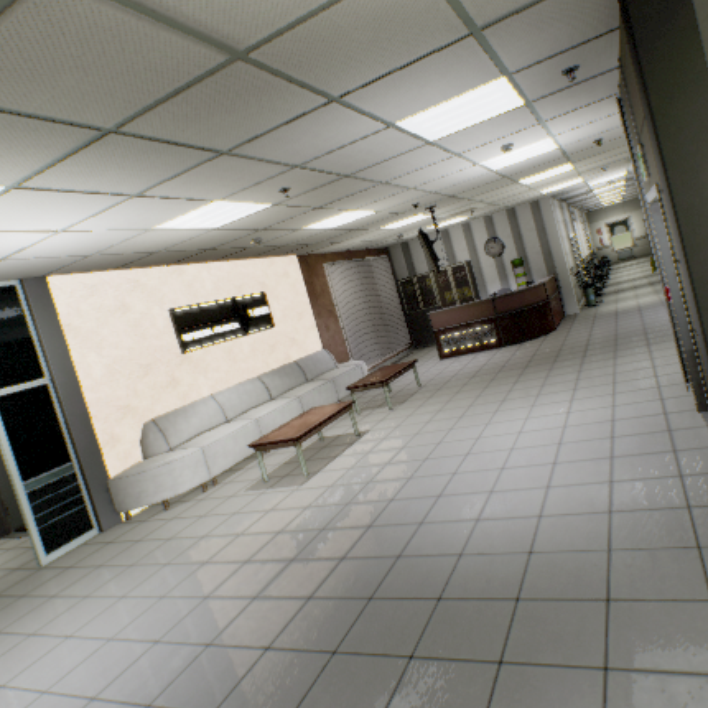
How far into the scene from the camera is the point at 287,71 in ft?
9.57

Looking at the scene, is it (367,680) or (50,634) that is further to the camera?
(50,634)

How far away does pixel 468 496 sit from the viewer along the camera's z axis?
15.5ft

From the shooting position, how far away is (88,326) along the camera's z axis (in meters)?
7.26

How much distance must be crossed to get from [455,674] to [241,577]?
232 cm

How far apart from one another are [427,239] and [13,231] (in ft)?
21.2

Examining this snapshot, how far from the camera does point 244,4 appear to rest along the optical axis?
7.24 feet

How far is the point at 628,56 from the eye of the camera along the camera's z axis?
3.38 metres

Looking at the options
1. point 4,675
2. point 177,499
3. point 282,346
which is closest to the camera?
point 4,675

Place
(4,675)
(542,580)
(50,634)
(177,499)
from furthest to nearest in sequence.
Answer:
(177,499) → (50,634) → (4,675) → (542,580)

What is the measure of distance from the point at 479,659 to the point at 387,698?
1.65ft

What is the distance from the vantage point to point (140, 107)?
2.92 meters

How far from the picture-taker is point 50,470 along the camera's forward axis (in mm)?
6602

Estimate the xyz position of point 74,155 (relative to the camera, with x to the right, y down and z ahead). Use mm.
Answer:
(-1738, -1252, 3351)

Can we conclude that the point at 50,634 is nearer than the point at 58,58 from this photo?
No

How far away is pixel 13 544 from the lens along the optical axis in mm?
7626

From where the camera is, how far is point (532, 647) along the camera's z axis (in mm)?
2721

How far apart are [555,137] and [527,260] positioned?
8275mm

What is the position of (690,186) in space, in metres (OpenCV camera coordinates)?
(1.80, -0.89, 2.66)

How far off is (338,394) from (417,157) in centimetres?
578

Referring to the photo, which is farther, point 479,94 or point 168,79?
point 479,94

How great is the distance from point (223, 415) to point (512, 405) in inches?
178

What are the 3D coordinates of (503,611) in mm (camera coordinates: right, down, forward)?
(867, 1474, 3064)
